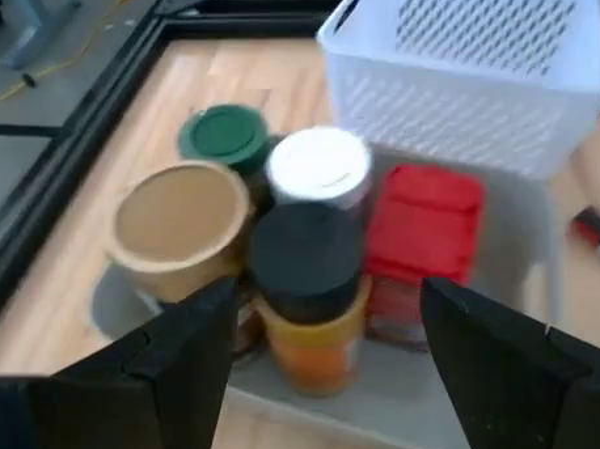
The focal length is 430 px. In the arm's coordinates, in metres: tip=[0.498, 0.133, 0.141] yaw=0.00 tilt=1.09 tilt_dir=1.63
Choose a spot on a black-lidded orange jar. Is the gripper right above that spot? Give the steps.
Black-lidded orange jar: pixel (311, 295)
Going straight down, the gripper lands at: (343, 428)
Offset right in the image ≈ -0.008 m
Offset up in the image ≈ 0.021 m
Image right, in the arm's axes = (cos(yaw), sin(yaw)) = (cos(0.00), sin(0.00)) = (1.000, 0.000)
Image up, in the arm's axes = (-sin(yaw), cos(yaw)) = (0.000, 1.000)
Move = offset right × image right + offset up × image up = -0.008 × (1.000, 0.000) + 0.021 × (0.000, 1.000) = (-0.008, 0.021) m
Goal = tip + move = (0.498, 0.133) + (-0.008, 0.021) = (0.490, 0.154) m
Length of the move = √((-0.008)² + 0.021²) = 0.022 m
Lined up (within 0.02 m)? 0.022 ≥ 0.02, so no
